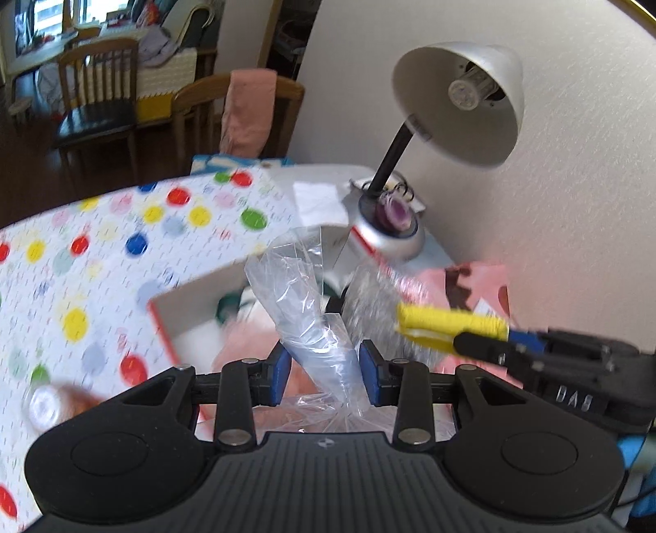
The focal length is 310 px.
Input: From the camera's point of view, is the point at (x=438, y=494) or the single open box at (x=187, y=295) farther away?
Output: Farther: the single open box at (x=187, y=295)
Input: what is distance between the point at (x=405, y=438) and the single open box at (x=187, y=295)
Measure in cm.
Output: It comes to 29.8 centimeters.
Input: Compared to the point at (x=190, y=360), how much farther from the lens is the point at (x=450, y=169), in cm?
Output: About 24.2 centimeters further away.
